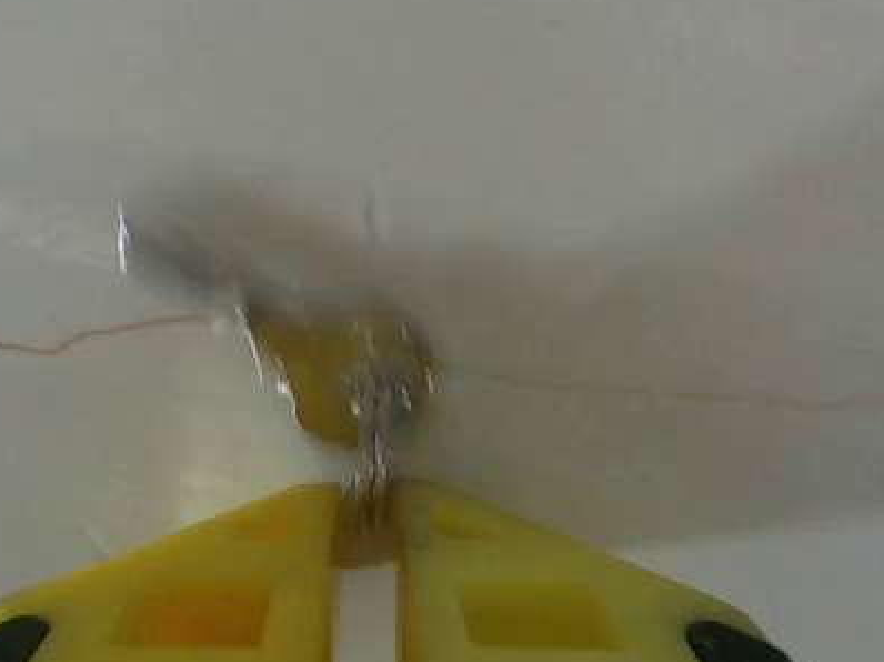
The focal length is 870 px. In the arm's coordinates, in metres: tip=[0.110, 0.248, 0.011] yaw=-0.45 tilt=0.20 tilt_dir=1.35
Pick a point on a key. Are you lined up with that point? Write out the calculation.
Key: at (354, 385)
Spot straight below the gripper: (365, 528)
Gap right in the picture ~ -0.002 m
Gap up in the picture ~ 0.017 m
Picture right, in the arm's axes = (cos(yaw), sin(yaw)) = (cos(-0.45), sin(-0.45)) = (0.900, -0.435)
Picture up, in the arm's axes = (-sin(yaw), cos(yaw)) = (0.435, 0.900)
Move = gap right * picture right + gap up * picture up = -0.002 * (0.900, -0.435) + 0.017 * (0.435, 0.900) = (0.006, 0.016) m
Target = tip + move = (0.110, 0.248) + (0.006, 0.016) = (0.116, 0.264) m
Distance to move = sqrt(0.006**2 + 0.016**2) = 0.017 m
Lined up (within 0.02 m)? 0.017 < 0.02, so yes
